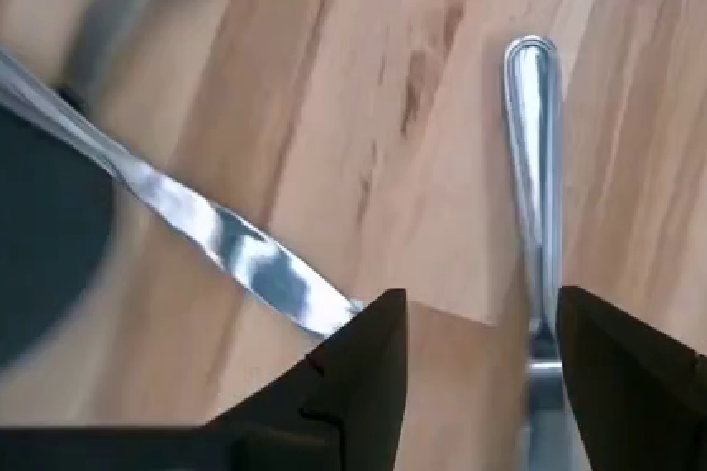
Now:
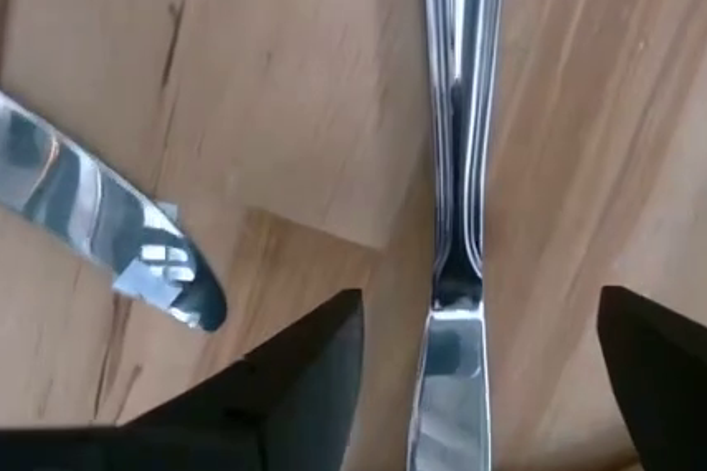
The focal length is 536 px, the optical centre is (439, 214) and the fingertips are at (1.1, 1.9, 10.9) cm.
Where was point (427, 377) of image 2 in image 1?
[534, 412]
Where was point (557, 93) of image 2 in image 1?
[603, 214]
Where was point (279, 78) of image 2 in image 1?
[426, 222]
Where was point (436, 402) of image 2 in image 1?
[546, 429]
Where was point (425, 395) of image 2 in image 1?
[538, 425]
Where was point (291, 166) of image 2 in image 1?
[433, 272]
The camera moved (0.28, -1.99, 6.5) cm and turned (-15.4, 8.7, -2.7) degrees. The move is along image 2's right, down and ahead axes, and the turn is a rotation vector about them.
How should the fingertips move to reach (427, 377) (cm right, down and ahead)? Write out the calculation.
Same point in image 1: (534, 412)
Lens distortion: small
With the camera's turn undone = (534, 412) rotated by (15.4, -8.7, 2.7) degrees = (443, 260)
Disparity in y = 260 − 377 = -117 px
Pixels from centre = 260 − 214 = 46 px
Depth = (focal length × move down − pixels from centre × move ahead) ÷ disparity = (536 × (-1.99) − 46 × 6.5) ÷ (-117) = (-1066.64 − 299) ÷ (-117) = -1365.64 ÷ (-117) = 11.7 cm
Right of the camera = (x − centre x) × depth ÷ focal length = (427 − 439) × 11.7 ÷ 536 = -0.3 cm
Down from the camera = (y − centre y) × depth ÷ focal length = (377 − 214) × 11.7 ÷ 536 = 3.6 cm
From the fingertips = (right, down, depth) − fingertips = (-0.3, 3.6, 11.7) − (1.1, 1.9, 10.9) = (-1.4, 1.7, 0.8) cm
Between the fingers? no
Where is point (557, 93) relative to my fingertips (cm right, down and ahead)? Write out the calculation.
Same point in image 1: (603, 214)
Lens distortion: small
With the camera's turn undone = (603, 214) rotated by (15.4, -8.7, 2.7) degrees = (524, 75)
Disparity in x = 524 − 557 = -33 px
Pixels from centre = 524 − 439 = 85 px
Depth = (focal length × move right − pixels from centre × move ahead) ÷ disparity = (536 × 0.28 − 85 × 6.5) ÷ (-33) = (150.08 − 552.5) ÷ (-33) = -402.42 ÷ (-33) = 12.2 cm
Right of the camera = (x − centre x) × depth ÷ focal length = (557 − 439) × 12.2 ÷ 536 = 2.7 cm
Down from the camera = (y − centre y) × depth ÷ focal length = (93 − 214) × 12.2 ÷ 536 = -2.8 cm
From the fingertips = (right, down, depth) − fingertips = (2.7, -2.8, 12.2) − (1.1, 1.9, 10.9) = (1.6, -4.7, 1.3) cm
Between the fingers? no
